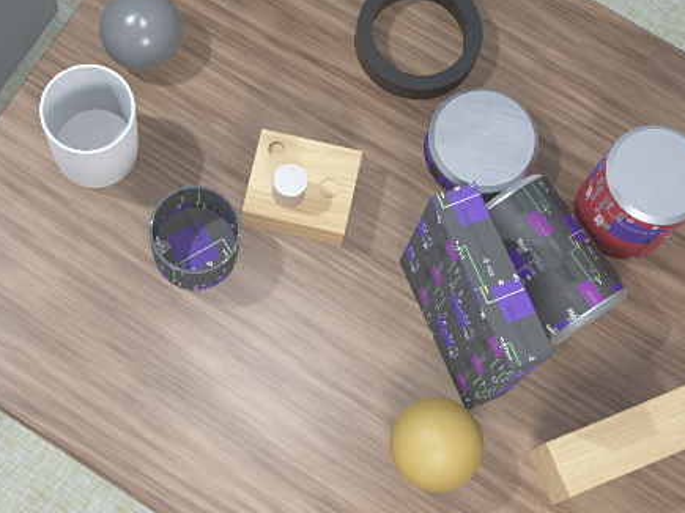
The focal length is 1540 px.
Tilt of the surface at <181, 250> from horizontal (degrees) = 0
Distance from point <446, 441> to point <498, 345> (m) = 0.12
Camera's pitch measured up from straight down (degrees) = 15
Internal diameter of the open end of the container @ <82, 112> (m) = 0.06
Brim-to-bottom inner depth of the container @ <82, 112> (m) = 0.09
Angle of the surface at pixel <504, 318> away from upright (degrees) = 90
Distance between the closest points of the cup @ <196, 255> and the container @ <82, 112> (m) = 0.04
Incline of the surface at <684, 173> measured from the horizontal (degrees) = 0
